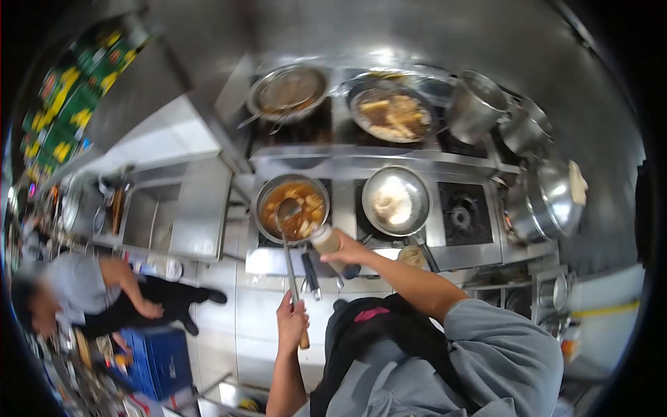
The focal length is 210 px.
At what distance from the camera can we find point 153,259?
1.42m

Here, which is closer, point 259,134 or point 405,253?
point 405,253

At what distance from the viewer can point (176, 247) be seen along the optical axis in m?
0.78

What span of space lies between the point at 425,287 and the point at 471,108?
773 millimetres

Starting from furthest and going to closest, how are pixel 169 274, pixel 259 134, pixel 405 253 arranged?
pixel 169 274 > pixel 259 134 > pixel 405 253

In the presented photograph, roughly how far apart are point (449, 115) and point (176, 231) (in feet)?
4.42

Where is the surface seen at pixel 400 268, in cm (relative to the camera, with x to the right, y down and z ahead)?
(17.9, 12.9, 47.8)

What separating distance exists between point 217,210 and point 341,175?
578mm

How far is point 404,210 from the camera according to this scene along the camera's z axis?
0.85 m

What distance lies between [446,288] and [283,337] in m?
0.39

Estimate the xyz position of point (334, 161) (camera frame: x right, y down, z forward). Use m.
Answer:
(0.038, -0.249, 0.983)

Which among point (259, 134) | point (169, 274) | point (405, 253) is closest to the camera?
point (405, 253)

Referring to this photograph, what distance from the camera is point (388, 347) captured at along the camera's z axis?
12.04 inches

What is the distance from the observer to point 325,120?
0.88 metres

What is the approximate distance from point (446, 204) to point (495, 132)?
567 millimetres

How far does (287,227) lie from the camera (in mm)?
800

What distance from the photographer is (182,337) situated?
3.869 ft

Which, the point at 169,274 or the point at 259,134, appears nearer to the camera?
the point at 259,134

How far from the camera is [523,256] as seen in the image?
2.492 feet

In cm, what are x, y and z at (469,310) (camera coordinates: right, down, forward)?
(24.4, 16.4, 27.6)

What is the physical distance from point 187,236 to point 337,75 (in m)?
0.97

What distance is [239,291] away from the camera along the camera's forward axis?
1427mm
